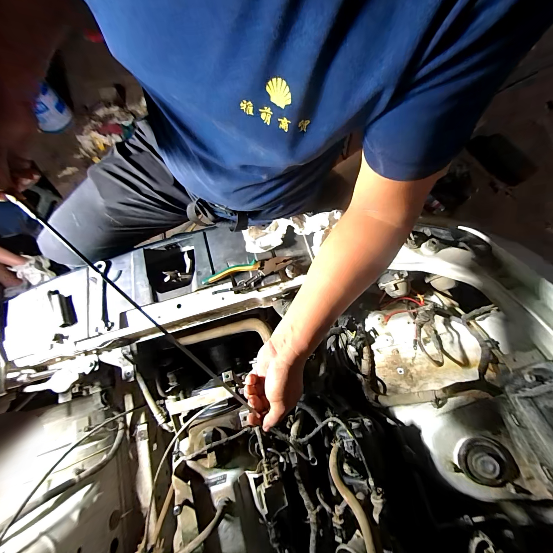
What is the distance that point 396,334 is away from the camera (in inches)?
26.30

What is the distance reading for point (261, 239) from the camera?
55.5cm

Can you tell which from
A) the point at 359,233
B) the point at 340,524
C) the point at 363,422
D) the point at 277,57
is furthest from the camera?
the point at 363,422

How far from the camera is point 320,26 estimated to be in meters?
0.159

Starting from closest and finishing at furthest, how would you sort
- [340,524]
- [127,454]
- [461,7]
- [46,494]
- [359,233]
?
[461,7] < [359,233] < [340,524] < [46,494] < [127,454]

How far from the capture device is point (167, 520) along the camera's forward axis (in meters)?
0.668

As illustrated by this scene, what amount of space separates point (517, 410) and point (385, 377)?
319 mm

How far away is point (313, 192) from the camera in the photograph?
20.39 inches

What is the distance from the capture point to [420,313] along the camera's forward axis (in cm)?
58.5

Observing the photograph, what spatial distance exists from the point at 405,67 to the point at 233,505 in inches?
25.86

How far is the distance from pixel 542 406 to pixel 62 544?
96.7cm

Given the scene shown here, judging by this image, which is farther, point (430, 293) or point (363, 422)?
point (430, 293)

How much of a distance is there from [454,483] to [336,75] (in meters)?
0.715

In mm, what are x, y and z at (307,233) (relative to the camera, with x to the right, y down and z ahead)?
(72, -99, 557)

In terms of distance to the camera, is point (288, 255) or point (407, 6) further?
point (288, 255)

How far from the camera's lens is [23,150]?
1.135ft

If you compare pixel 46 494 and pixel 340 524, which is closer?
pixel 340 524

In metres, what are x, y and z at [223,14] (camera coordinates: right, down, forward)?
(-0.038, -0.186, 0.169)

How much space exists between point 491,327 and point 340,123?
55.8 centimetres

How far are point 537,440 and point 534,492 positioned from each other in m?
0.222

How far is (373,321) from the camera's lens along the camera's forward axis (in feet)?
2.317

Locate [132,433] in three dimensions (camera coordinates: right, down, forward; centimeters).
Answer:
(-47.3, 51.6, 78.8)

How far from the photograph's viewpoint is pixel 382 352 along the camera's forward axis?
690 millimetres
